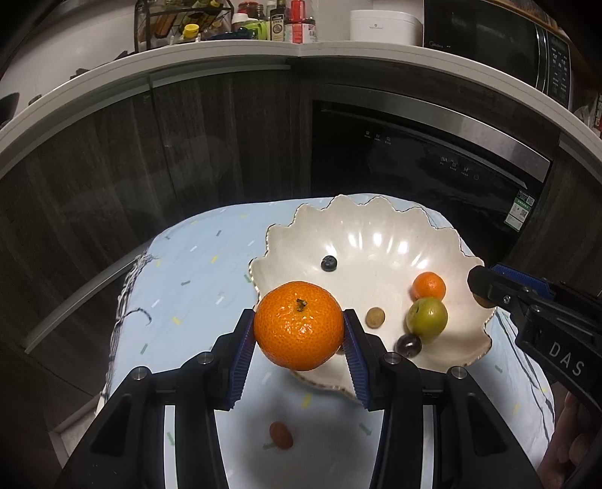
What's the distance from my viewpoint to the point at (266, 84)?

Roughly 447 mm from the viewpoint.

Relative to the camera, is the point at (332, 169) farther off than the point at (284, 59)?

yes

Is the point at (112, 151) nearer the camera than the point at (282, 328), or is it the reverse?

The closer one is the point at (282, 328).

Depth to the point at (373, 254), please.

That's 327 mm.

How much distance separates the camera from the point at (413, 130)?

Roughly 401 mm from the viewpoint.

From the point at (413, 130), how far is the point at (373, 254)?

About 313 mm, straight-line.

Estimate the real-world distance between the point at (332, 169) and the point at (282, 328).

I'd say 602 mm.

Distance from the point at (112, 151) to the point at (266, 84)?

Roughly 382 mm in a straight line.

